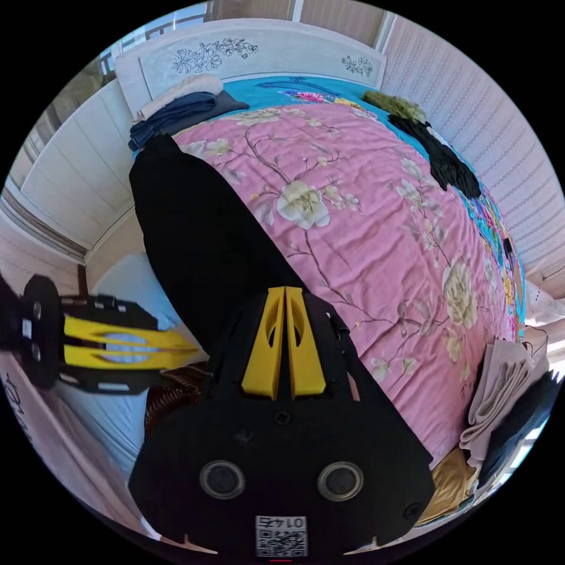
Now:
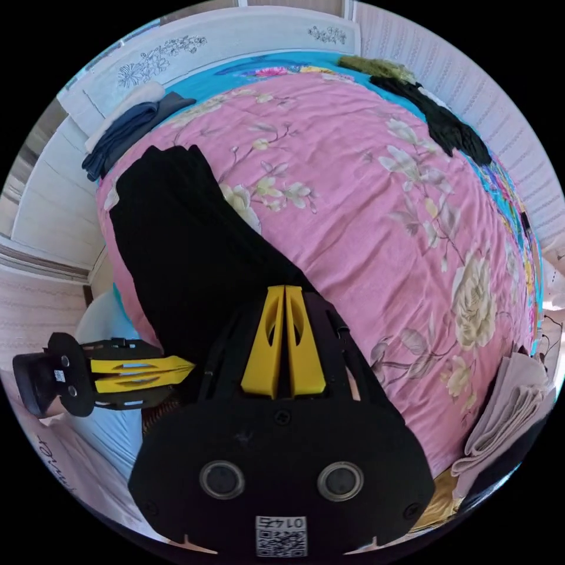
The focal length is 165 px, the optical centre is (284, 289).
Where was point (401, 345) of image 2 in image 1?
[413, 308]
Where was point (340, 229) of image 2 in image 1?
[375, 228]
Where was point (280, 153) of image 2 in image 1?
[336, 172]
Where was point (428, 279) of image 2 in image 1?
[426, 270]
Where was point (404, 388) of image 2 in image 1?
[418, 343]
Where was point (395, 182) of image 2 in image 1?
[405, 205]
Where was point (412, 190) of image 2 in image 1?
[416, 212]
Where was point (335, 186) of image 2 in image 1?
[371, 202]
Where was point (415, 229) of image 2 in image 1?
[417, 237]
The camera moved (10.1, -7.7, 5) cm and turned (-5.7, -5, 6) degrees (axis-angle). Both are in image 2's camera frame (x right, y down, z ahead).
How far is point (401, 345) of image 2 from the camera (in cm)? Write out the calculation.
Same point in image 1: (413, 308)
Lens distortion: too large to triangulate
Depth ≈ 15.2 cm
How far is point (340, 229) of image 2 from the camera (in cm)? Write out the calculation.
Same point in image 1: (375, 228)
Lens distortion: too large to triangulate
Depth ≈ 16.7 cm
